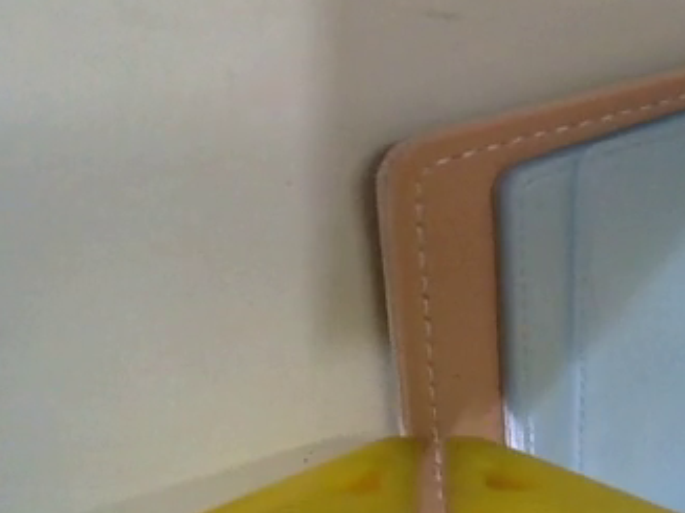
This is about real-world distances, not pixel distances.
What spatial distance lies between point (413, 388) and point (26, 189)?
47 mm

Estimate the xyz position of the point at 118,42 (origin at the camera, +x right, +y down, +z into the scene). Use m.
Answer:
(-0.019, -0.018, 0.071)

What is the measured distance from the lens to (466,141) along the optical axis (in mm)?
85

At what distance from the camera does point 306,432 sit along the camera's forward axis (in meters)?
0.096

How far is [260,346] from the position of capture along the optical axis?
8.9 cm

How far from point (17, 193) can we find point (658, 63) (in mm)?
72

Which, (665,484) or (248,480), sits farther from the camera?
(665,484)

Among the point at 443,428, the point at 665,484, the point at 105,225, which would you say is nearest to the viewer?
the point at 105,225

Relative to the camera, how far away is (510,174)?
8.7 cm

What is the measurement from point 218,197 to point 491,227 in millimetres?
30

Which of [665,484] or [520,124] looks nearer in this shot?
[520,124]

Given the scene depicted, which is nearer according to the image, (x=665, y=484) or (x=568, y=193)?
(x=568, y=193)

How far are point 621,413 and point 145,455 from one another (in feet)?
0.198

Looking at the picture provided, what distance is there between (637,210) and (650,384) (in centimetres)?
2.7

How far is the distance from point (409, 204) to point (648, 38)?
37mm

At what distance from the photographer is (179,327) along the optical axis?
3.33 inches

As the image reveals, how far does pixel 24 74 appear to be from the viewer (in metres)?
0.069

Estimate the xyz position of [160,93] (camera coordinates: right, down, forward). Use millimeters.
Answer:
(-16, -15, 74)

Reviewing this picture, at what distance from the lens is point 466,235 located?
0.292ft

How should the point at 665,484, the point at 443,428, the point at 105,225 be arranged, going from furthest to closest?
the point at 665,484 > the point at 443,428 > the point at 105,225

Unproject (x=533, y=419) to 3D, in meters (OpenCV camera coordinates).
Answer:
(0.024, 0.020, 0.102)

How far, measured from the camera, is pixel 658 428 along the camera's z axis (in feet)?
0.371

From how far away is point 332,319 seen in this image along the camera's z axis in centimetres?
9.1
